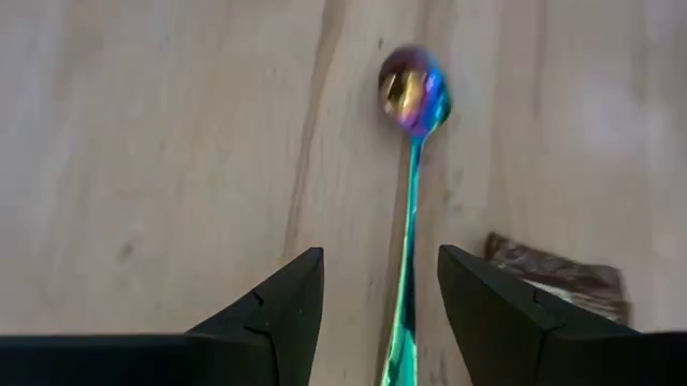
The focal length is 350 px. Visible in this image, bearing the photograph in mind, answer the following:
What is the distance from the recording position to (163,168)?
0.487 feet

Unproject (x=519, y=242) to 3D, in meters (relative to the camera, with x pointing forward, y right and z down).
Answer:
(0.169, 0.084, 0.023)

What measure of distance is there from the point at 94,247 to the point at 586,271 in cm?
22.2

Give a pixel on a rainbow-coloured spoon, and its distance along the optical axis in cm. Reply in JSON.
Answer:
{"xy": [413, 161], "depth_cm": 16.7}

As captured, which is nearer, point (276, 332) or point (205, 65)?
point (276, 332)

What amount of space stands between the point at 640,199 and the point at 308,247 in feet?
0.582

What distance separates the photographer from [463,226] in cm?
16.5

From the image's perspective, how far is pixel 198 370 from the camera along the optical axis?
0.036 m

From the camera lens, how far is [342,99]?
16.6 cm

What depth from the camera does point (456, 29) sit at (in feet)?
0.598

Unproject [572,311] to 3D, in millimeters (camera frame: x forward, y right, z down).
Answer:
(64, 42, 21)

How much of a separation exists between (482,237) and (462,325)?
8.6cm

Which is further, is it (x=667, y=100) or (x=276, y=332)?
(x=667, y=100)

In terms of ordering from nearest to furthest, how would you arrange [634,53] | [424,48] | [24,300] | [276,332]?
[276,332], [24,300], [424,48], [634,53]

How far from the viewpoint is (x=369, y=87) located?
0.169 m

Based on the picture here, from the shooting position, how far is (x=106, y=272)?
139mm

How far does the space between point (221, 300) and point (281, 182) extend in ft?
0.183

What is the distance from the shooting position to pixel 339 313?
0.150 metres
